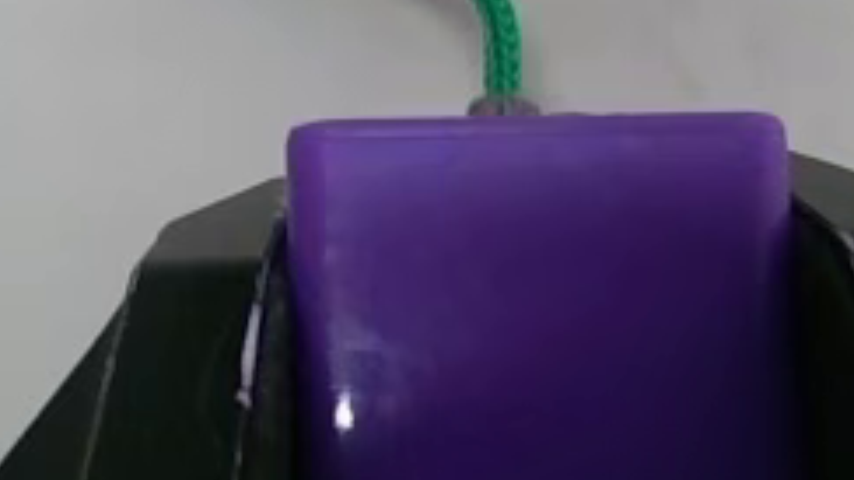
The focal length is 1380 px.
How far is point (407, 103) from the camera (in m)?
0.112
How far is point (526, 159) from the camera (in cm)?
8.1
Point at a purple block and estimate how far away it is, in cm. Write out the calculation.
Pixel: (540, 373)
Endpoints: (299, 387), (789, 372)
Apparent span = √((789 − 299)² + (387 − 372)²) = 490 px
Actual span ≈ 2.7 cm
Depth = focal length × actual span ÷ apparent span = 1380 × 2.7 ÷ 490 = 7.6 cm
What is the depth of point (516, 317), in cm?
7.7
